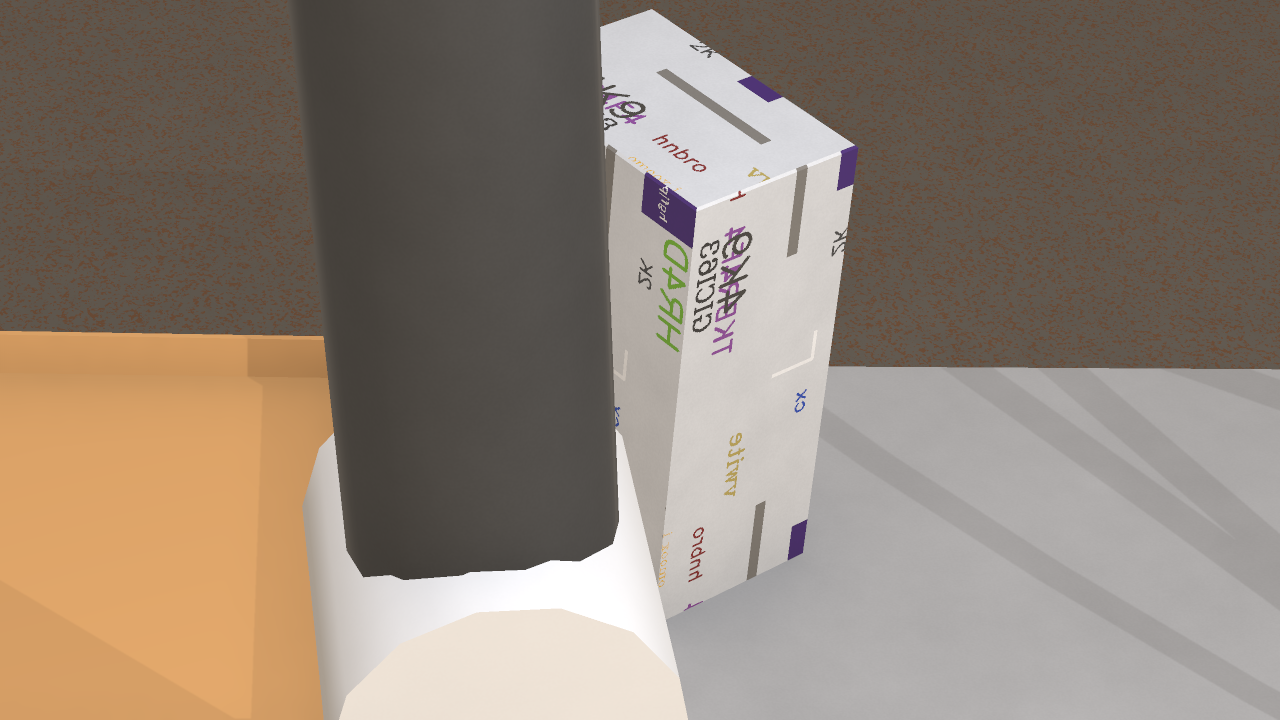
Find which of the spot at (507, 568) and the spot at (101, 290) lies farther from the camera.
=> the spot at (101, 290)
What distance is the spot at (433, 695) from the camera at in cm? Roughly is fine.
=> 78 cm
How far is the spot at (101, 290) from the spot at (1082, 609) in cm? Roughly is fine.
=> 167 cm
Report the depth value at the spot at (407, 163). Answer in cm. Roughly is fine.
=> 71 cm
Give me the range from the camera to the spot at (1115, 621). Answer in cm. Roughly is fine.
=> 107 cm
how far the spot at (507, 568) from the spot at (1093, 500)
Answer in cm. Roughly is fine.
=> 39 cm
